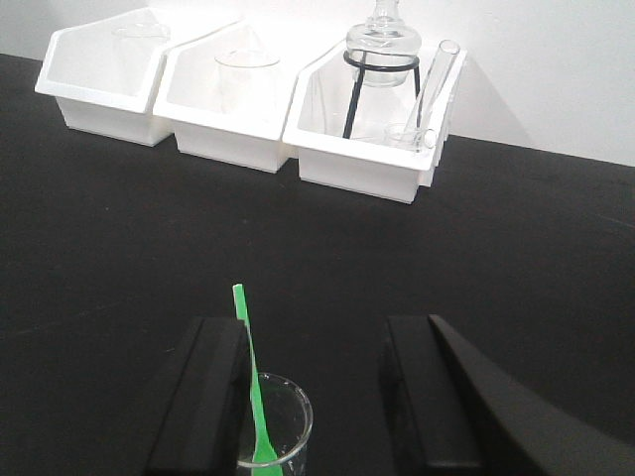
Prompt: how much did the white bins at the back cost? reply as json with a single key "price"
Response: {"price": "can't tell from the photo"}

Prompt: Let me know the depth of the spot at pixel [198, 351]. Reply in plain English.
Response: 10.5 centimeters or so.

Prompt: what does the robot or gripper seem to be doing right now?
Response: it seems to be reaching toward a clear container with a green utensil in it, maybe to stir or pick something up.

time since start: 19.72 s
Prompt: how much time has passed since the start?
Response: 19.72 s

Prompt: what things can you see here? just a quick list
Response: white bins, clear glassware, a black stand, a green stick-like utensil, dark gripper fingers, a black table

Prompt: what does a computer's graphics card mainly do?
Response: it handles drawing the images and video that get shown on the screen.

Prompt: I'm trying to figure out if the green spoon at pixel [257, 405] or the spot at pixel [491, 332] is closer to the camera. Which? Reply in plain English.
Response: It's the green spoon at pixel [257, 405].

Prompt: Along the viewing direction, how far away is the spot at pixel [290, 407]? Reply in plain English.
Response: The depth is 25.2 centimeters.

